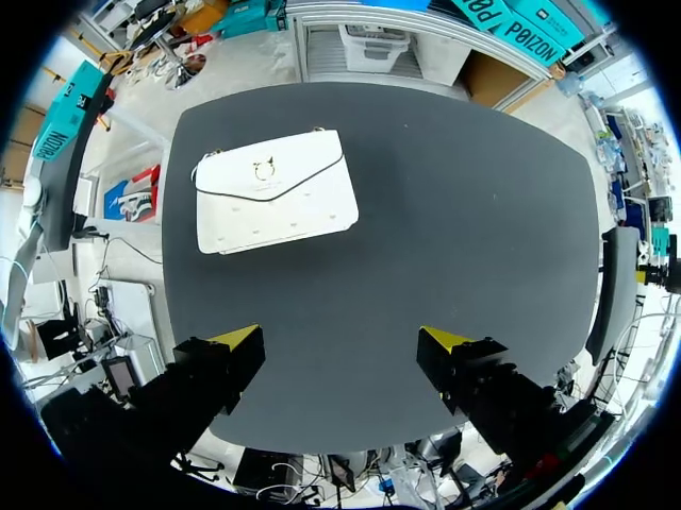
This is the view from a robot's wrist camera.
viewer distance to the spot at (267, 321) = 0.316 meters
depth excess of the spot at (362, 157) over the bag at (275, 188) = 0.069 meters
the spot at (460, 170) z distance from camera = 0.327 meters
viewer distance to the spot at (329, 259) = 0.319 meters
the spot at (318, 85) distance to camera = 0.310 meters
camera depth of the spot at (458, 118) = 0.325 meters
